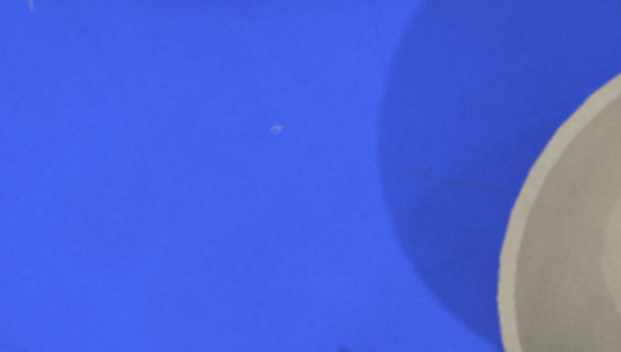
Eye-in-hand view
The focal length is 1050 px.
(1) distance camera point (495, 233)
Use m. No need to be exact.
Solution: It's about 0.22 m away.
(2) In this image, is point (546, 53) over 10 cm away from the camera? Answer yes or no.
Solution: Yes
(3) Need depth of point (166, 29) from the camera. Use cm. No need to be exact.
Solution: It's about 22 cm away.
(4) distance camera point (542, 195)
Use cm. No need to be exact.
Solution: Depth: 19 cm.
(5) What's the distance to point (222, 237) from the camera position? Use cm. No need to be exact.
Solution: Roughly 23 cm from the viewpoint.
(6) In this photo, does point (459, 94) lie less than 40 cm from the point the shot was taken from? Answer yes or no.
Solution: Yes
